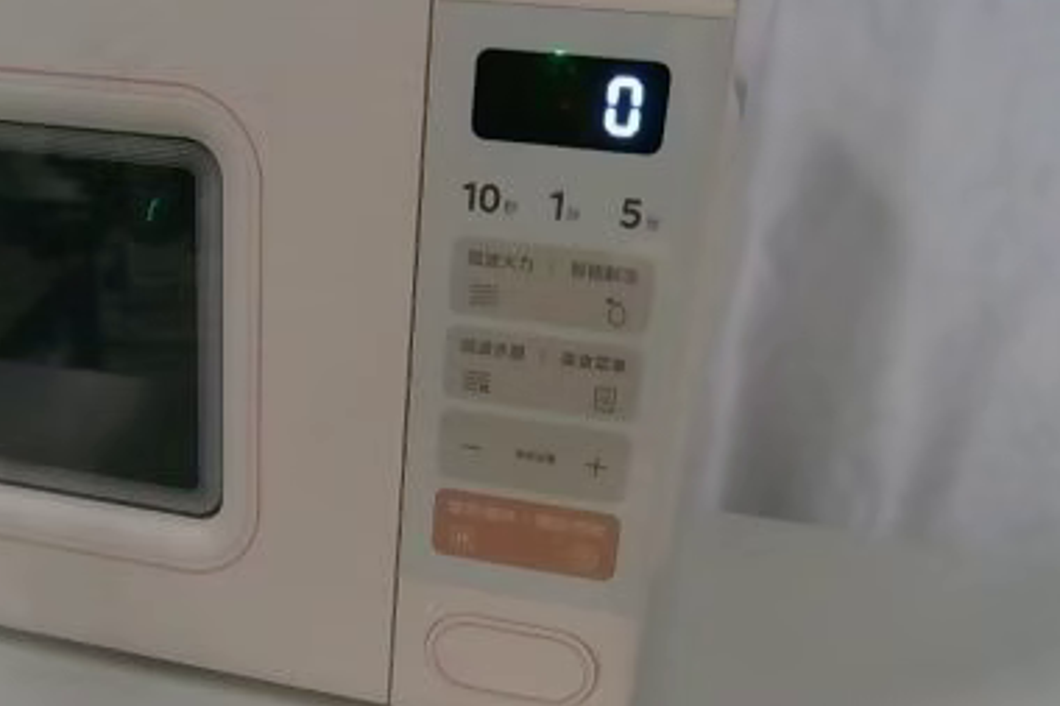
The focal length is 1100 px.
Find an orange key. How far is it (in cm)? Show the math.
Pixel: (531, 542)
Opposite edges: (432, 519), (614, 549)
Size in pixels = sqrt((614 - 432)^2 + (549 - 519)^2) = 184 px
Physical size ≈ 5.8 cm
Depth = focal length * physical size / size in pixels = 1100 * 5.8 / 184 = 34.7 cm
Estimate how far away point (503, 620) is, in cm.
35.8
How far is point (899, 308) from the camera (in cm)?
62.3
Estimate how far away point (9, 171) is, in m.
0.344
